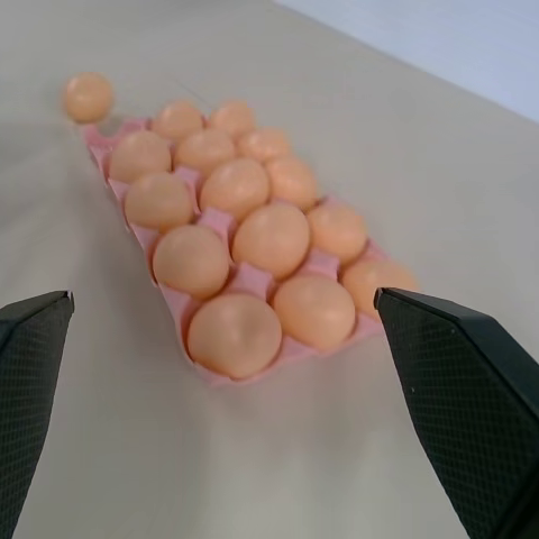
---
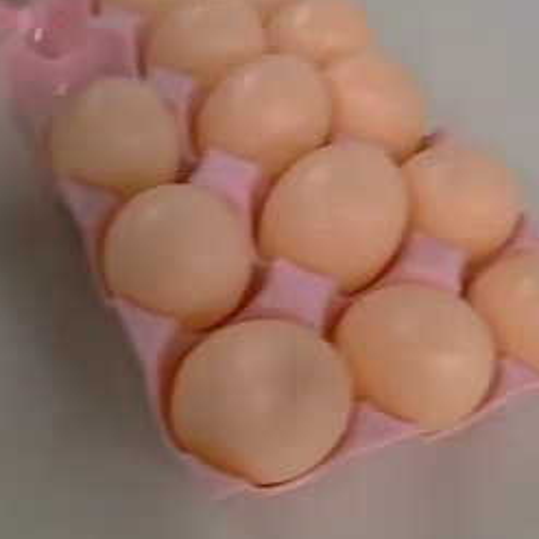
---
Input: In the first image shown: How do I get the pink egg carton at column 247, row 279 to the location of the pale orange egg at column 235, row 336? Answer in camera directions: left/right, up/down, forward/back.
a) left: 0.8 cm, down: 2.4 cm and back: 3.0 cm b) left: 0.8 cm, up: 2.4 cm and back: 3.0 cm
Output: a
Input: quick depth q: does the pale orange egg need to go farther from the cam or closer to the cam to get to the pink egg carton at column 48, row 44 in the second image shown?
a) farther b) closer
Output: a
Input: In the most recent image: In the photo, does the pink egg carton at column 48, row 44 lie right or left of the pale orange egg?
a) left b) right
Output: a
